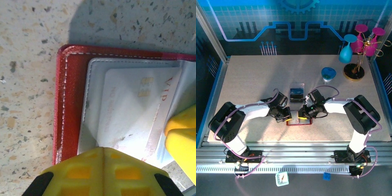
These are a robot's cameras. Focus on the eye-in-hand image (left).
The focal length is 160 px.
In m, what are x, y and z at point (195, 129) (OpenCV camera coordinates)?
(0.061, 0.020, 0.098)

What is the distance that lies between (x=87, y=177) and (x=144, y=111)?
5.0cm

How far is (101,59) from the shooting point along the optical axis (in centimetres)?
6.9

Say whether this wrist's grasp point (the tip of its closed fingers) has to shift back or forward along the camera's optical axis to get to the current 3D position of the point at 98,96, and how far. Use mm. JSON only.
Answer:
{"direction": "back", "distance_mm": 17}

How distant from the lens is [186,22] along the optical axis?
9.3 cm

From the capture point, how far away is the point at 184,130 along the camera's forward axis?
0.330 feet

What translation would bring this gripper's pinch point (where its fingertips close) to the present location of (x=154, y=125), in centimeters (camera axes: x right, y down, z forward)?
(3.6, -1.5, 1.6)

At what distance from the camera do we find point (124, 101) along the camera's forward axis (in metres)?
0.084

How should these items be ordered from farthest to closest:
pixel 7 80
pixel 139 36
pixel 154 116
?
pixel 154 116
pixel 139 36
pixel 7 80

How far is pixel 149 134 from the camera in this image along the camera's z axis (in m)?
0.110

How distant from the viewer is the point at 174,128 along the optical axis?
10.6 centimetres

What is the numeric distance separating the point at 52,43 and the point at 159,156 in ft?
0.392

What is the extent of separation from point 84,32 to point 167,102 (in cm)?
7.1

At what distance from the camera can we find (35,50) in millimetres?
61

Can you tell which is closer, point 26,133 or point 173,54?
point 26,133

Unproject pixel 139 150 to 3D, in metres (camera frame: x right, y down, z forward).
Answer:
(0.030, 0.037, 0.112)

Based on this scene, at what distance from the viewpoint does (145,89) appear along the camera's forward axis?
0.089 metres

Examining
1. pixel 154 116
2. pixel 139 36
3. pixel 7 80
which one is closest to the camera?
pixel 7 80

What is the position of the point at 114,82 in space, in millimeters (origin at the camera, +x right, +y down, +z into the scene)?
(8, -7, 76)

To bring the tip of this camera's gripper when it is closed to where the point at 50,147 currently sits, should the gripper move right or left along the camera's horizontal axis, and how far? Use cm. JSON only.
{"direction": "left", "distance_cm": 2.8}

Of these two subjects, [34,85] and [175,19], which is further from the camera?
[175,19]

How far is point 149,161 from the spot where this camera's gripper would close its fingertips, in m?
0.053

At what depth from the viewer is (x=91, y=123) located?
0.267ft

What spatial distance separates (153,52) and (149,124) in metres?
0.047

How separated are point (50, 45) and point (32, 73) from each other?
1.4 centimetres

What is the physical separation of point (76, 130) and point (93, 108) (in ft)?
0.047
